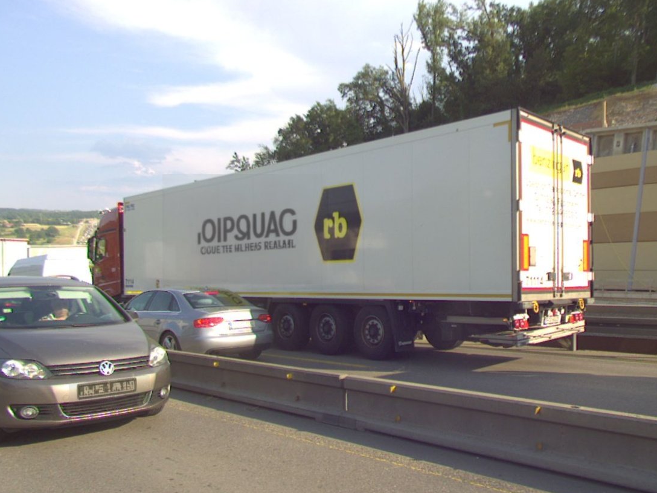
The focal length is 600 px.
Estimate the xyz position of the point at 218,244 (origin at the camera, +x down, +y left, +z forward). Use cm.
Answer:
(-2, 262, 1498)

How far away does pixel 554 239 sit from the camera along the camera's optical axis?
948 centimetres

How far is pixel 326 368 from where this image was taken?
33.9 feet

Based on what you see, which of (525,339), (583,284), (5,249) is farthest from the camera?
(5,249)

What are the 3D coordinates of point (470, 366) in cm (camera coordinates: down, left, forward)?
(199, -241, 1000)

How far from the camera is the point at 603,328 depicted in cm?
1095

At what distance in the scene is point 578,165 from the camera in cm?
1042

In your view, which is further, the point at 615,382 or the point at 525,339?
the point at 525,339

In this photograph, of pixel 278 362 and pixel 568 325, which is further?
pixel 278 362

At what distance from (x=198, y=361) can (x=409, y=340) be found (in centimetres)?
394

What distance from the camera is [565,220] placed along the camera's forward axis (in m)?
9.84

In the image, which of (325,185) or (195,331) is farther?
(325,185)

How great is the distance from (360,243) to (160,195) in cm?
789

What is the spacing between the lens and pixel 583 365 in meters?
9.69

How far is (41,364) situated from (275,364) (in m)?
4.82

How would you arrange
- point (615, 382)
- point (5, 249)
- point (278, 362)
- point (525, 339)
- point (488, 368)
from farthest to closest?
point (5, 249)
point (278, 362)
point (488, 368)
point (525, 339)
point (615, 382)

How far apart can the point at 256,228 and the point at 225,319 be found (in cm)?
409

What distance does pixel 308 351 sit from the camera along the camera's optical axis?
13044 millimetres

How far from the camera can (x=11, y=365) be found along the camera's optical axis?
6387mm

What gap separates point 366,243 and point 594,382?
4.70m

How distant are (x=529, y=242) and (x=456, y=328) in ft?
6.51

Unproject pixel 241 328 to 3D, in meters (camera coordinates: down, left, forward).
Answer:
(1.33, 1.43, 10.15)

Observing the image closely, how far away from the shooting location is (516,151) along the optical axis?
348 inches
